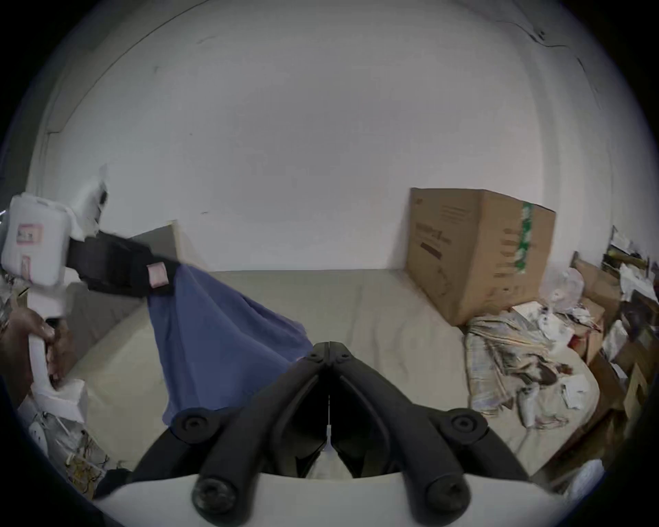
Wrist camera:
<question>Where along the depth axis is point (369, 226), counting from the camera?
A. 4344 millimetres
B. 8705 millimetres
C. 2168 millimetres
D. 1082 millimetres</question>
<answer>D.</answer>
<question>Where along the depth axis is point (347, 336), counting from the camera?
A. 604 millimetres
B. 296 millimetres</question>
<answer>A.</answer>
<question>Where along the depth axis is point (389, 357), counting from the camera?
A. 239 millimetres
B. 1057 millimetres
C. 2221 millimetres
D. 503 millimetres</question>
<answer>D.</answer>
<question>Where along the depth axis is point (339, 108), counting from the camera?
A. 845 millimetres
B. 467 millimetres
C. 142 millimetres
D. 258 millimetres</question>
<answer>A.</answer>
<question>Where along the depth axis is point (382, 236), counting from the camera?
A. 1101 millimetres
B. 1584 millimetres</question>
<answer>A.</answer>
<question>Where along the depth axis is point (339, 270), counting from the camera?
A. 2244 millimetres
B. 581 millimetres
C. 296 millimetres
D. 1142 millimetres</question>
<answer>D.</answer>
